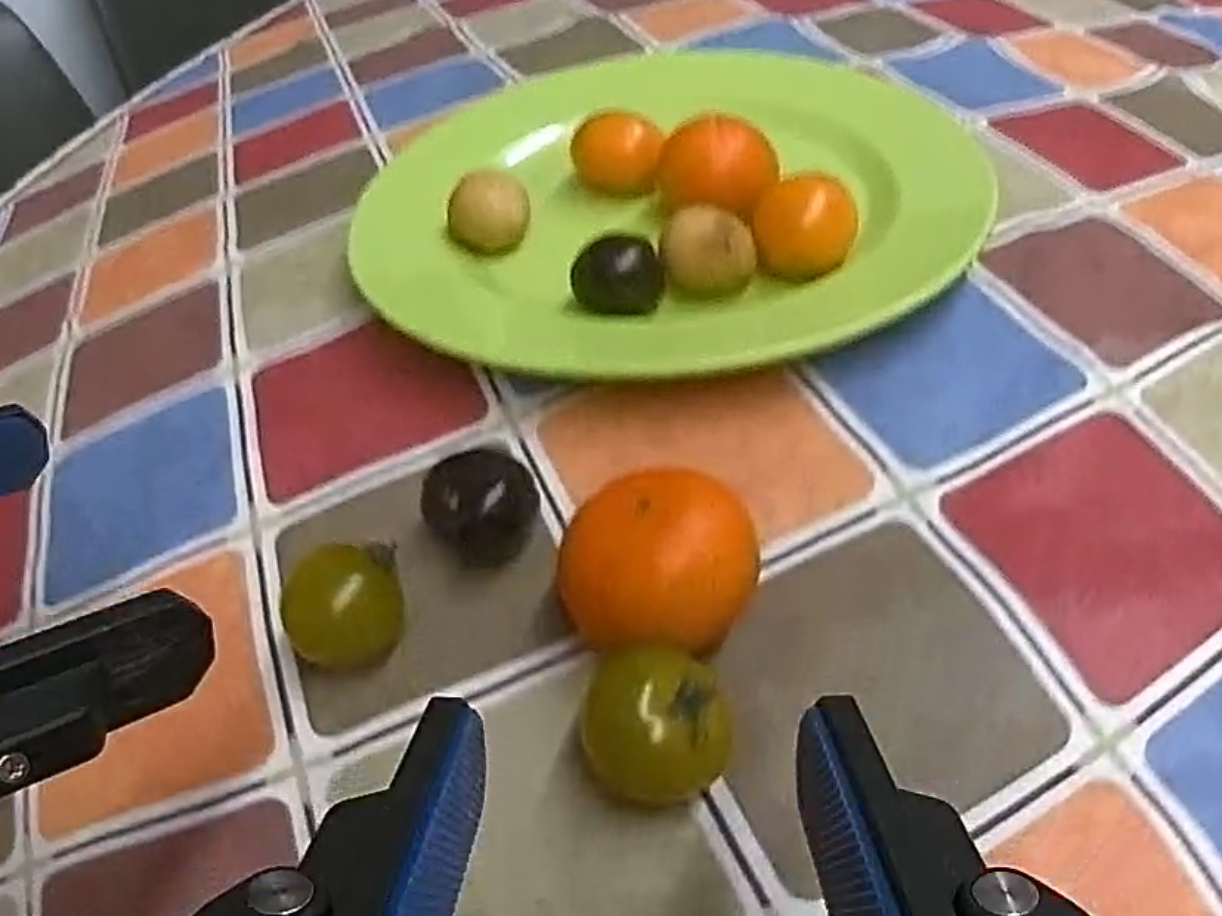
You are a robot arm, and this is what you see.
1. In the wrist camera image, does the tan fruit at pixel column 704, row 245 need to be moved right or left to be at the green plate at pixel column 918, row 173?
right
2. Horizontal direction for moving the green plate at pixel column 918, row 173 to the large orange at pixel column 720, row 160? (left/right)
left
3. Estimate the width of the tan fruit at pixel column 704, row 245: is it below 1 centimetre?
no
